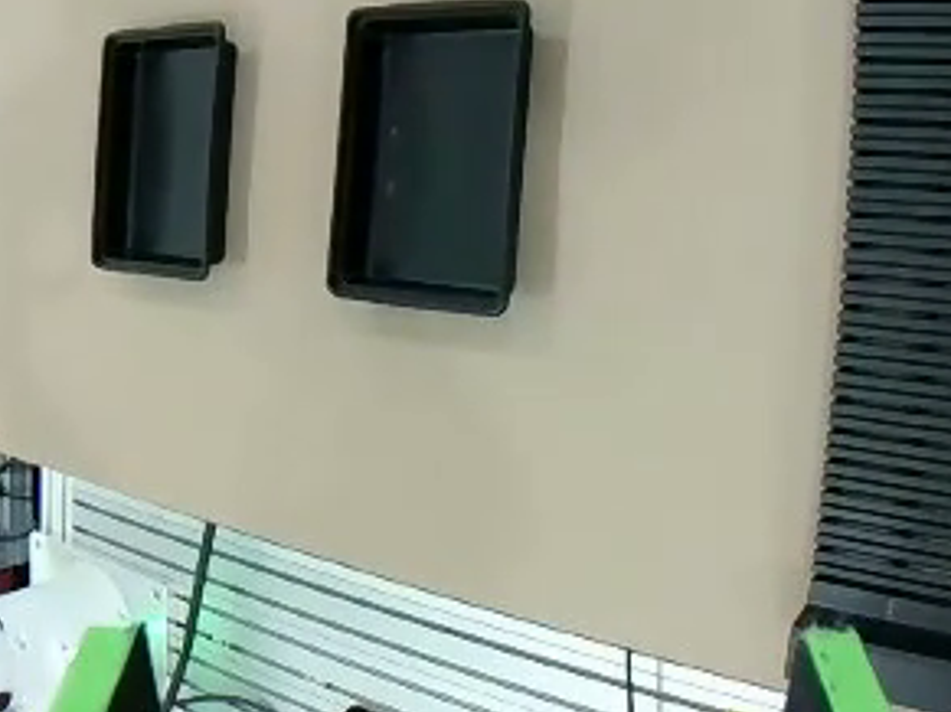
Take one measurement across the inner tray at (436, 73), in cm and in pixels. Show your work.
Physical size ≈ 19.2 cm
Edge pixels: (418, 309), (443, 3)
Size in the image = √((443 − 418)² + (309 − 3)²) = 307 px
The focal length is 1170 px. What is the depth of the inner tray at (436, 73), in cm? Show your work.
Distance = focal length × physical size / size in the image = 1170 × 19.2 / 307 = 73.2 cm
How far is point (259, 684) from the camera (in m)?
1.07
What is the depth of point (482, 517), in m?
0.74
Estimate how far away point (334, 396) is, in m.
0.81
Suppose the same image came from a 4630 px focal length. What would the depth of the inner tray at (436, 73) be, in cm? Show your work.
Distance = focal length × physical size / size in the image = 4630 × 19.2 / 307 = 289.6 cm
